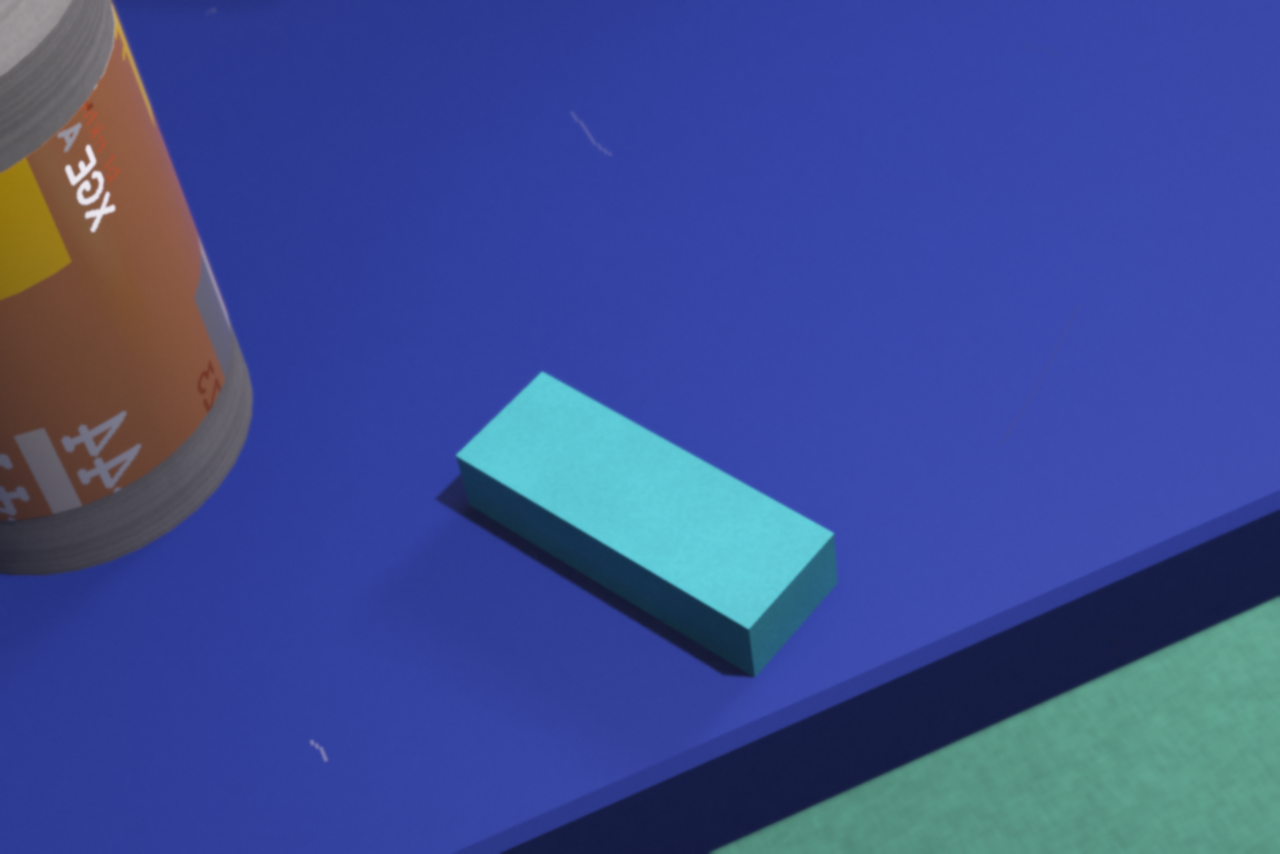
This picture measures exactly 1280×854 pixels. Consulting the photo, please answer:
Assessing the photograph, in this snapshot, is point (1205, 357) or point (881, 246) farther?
point (881, 246)

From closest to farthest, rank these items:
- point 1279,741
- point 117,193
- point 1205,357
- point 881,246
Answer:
point 117,193 → point 1205,357 → point 881,246 → point 1279,741

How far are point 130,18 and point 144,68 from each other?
1.7cm

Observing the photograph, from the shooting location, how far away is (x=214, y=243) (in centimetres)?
40.8

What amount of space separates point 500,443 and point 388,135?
9.5 cm

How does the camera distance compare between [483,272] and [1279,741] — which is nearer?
[483,272]

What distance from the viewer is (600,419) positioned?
35.3 centimetres

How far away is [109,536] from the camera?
0.358 meters

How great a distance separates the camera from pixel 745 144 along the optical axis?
1.344ft

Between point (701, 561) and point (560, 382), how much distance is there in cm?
4.4

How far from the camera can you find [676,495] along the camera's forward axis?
341 mm

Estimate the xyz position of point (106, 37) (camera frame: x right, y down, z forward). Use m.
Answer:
(-0.076, -0.056, 0.315)

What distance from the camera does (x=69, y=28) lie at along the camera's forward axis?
0.303 metres

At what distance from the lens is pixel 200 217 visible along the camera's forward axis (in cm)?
41.3

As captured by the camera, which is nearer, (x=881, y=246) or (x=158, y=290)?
(x=158, y=290)

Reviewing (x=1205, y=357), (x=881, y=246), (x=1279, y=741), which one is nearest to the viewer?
(x=1205, y=357)

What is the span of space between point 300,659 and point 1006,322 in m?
0.131

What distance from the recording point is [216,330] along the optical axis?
0.361 metres

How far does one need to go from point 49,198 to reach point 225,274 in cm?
9.3

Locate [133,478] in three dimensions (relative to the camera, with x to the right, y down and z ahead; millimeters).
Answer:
(-81, 8, 352)

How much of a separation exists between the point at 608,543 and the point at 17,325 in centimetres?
9.3

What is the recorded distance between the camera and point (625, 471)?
0.346 metres

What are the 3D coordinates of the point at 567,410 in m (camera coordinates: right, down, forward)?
(-0.012, -0.003, 0.355)
